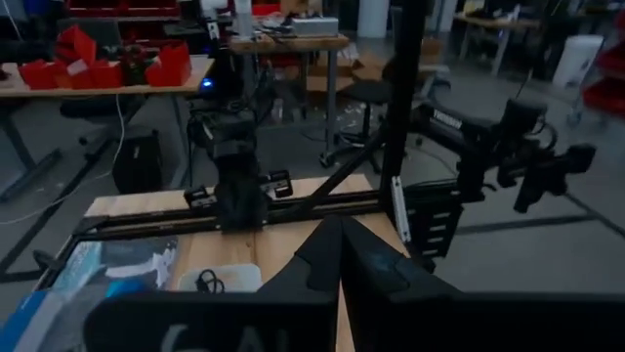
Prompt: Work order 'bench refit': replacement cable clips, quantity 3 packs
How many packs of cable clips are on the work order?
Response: 3 packs

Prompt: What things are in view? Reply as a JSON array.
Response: ["robot arms", "red bins", "tables", "plastic bags", "white container with a black cable", "cardboard boxes", "stool", "black gripper"]

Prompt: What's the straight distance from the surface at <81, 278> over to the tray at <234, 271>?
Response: About 0.33 m.

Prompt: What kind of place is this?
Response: It looks like a robotics workshop or lab with wooden-topped tables on a grey floor.

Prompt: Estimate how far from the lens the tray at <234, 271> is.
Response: About 0.56 m.

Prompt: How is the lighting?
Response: The scene is dim, with dark shadows and little detail in the black parts.

